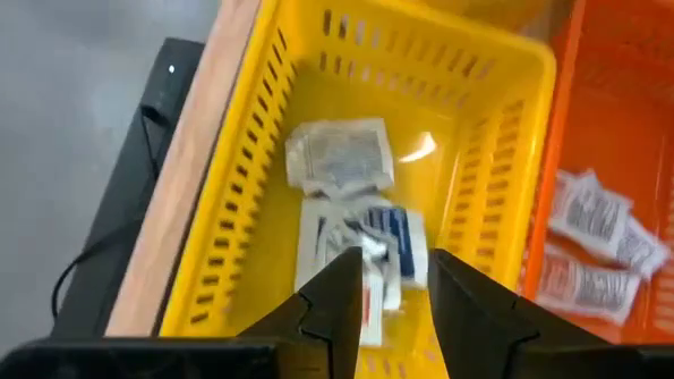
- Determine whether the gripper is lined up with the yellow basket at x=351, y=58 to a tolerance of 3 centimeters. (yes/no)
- No
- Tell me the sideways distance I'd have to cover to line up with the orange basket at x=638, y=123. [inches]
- 5.7 inches right
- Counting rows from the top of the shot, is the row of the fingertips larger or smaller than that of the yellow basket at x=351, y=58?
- Larger
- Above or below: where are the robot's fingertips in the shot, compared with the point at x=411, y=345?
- Above
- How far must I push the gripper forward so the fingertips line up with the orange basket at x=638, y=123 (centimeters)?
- 11.3 centimeters
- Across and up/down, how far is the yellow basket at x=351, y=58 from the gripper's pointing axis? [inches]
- 0.7 inches left, 2.5 inches up
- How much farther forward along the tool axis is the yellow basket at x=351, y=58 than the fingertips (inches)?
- 3.5 inches
